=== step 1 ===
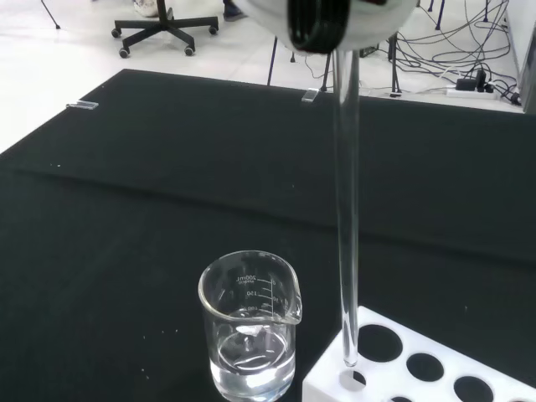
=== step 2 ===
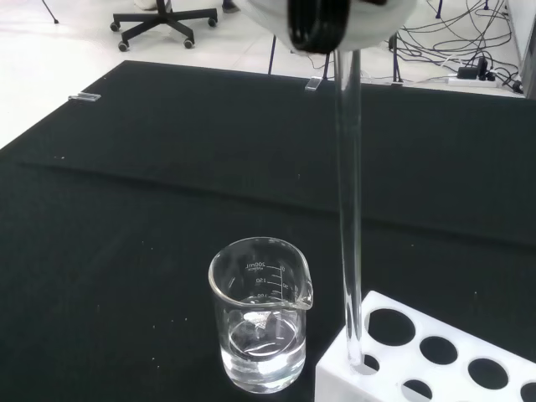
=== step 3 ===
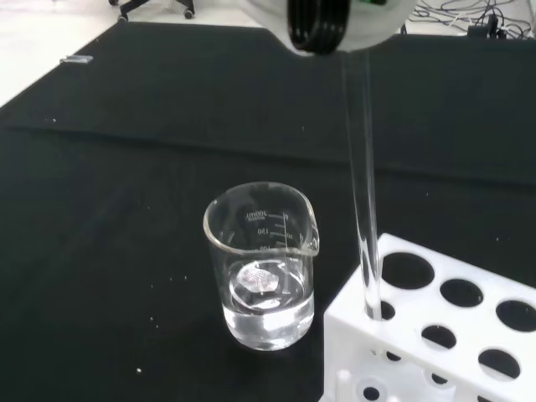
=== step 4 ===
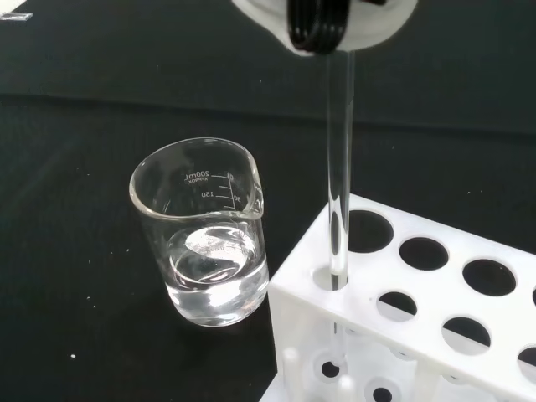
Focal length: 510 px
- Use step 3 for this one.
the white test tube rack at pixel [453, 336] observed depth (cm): 25.1
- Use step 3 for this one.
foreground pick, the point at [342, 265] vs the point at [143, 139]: point at [342, 265]
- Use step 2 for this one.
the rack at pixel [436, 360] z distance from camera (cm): 29.8
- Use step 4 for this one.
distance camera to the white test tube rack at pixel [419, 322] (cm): 20.6
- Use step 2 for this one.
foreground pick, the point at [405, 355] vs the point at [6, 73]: point at [405, 355]
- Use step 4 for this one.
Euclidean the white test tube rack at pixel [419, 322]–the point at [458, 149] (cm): 24.7
